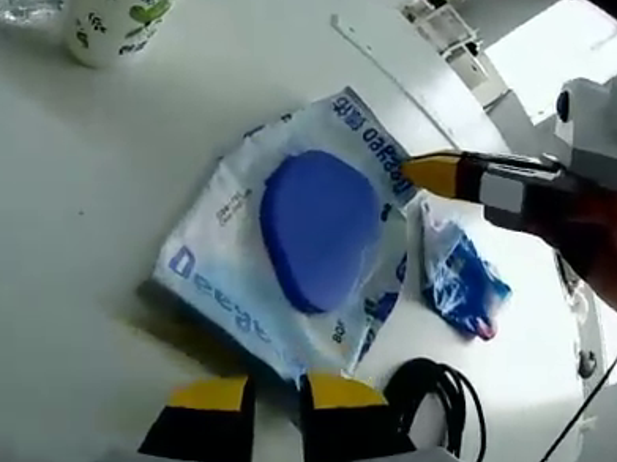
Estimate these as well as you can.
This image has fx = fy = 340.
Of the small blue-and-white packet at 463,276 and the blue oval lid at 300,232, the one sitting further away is the small blue-and-white packet.
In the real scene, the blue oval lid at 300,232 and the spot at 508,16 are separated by 5197 mm, point to point.
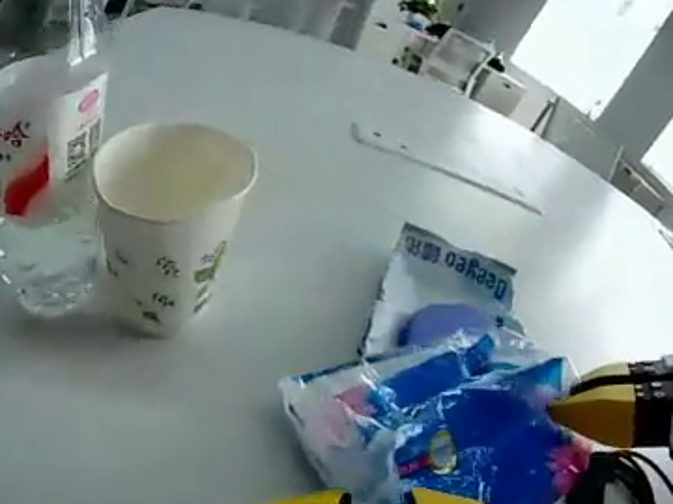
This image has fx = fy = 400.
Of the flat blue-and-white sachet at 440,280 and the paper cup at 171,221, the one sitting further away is the flat blue-and-white sachet.
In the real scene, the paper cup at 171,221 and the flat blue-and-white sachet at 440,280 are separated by 194 mm, point to point.
